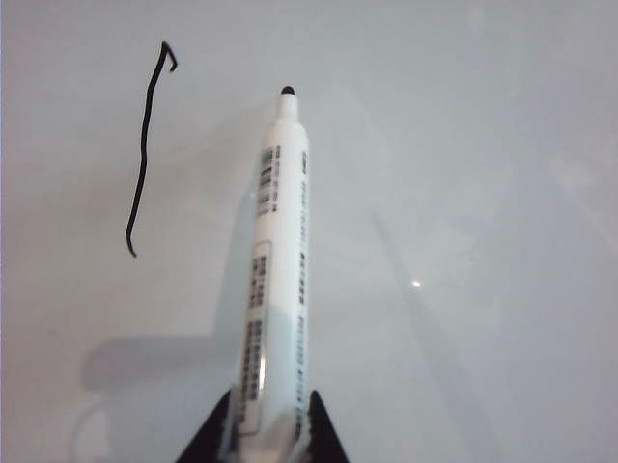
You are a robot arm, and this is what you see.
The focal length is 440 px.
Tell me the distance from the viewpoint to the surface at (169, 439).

Roughly 285 mm

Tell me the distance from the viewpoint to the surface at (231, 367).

Roughly 248 mm

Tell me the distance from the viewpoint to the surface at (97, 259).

Roughly 241 mm

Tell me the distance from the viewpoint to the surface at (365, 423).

Roughly 239 mm

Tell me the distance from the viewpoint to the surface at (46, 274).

Roughly 255 mm

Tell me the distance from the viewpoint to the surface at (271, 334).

Roughly 99 mm

